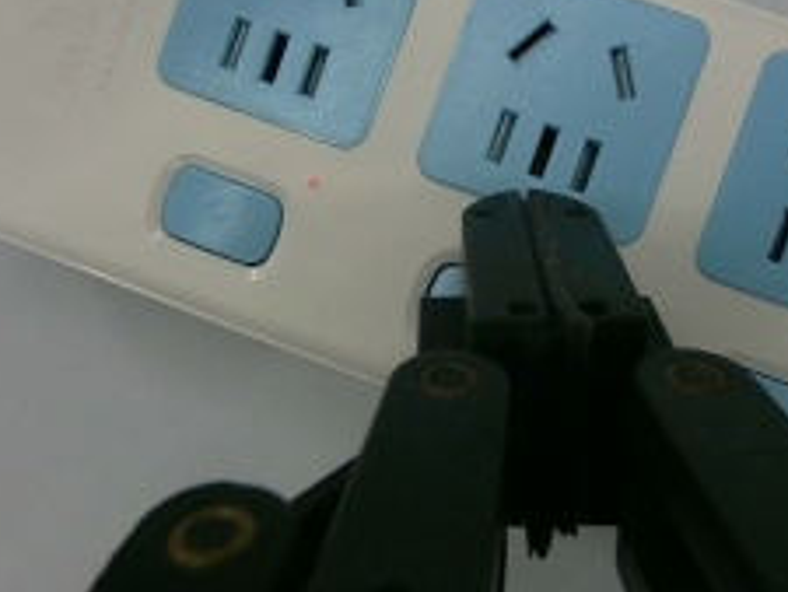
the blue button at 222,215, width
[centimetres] around 1.1 cm
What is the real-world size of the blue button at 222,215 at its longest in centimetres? around 1.8 cm
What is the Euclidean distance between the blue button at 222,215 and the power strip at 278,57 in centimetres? around 2.5 cm
